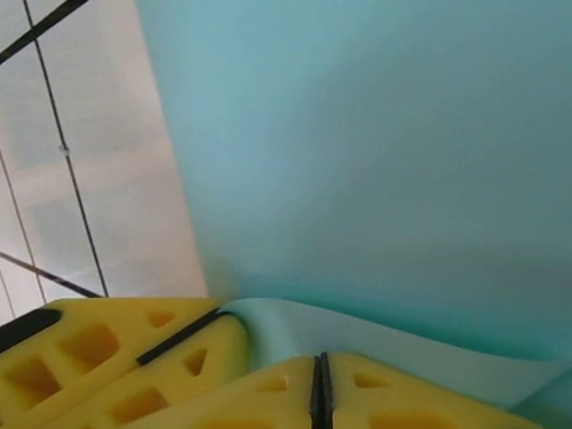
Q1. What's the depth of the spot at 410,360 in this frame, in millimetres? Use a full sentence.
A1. The depth of the spot at 410,360 is 86mm.

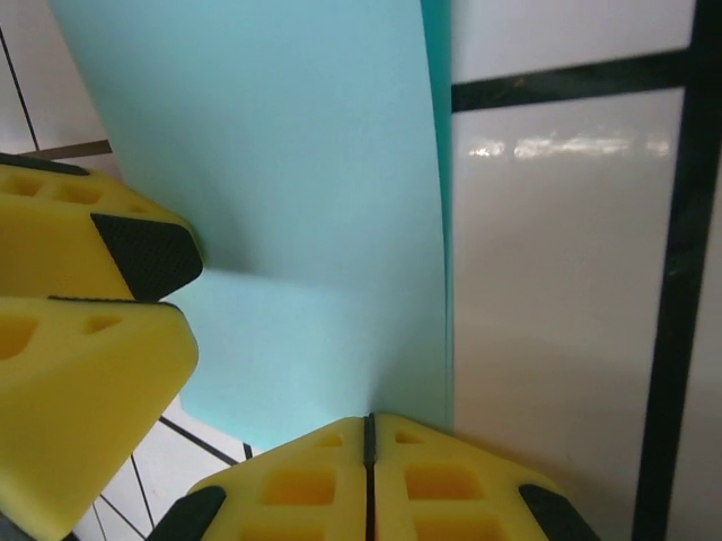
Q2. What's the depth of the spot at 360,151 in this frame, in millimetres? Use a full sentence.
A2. The depth of the spot at 360,151 is 76mm.

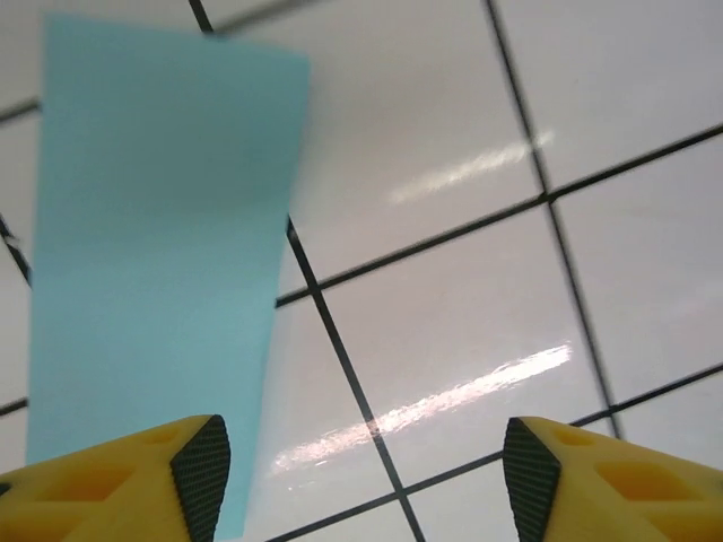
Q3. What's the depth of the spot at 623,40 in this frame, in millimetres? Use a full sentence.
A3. The depth of the spot at 623,40 is 168mm.

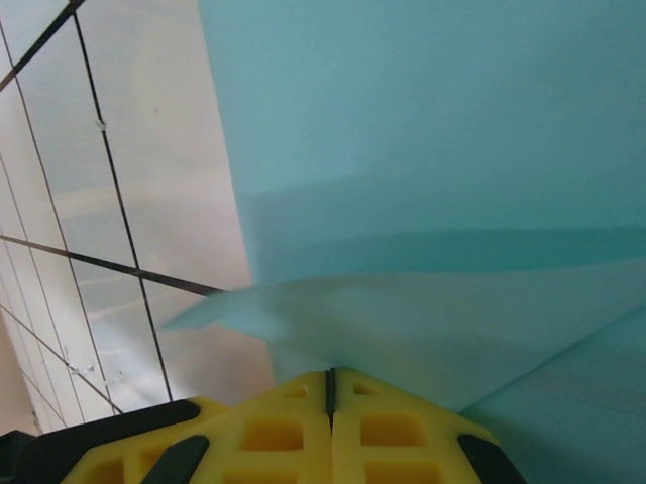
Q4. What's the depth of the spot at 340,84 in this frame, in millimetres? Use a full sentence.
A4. The depth of the spot at 340,84 is 73mm.

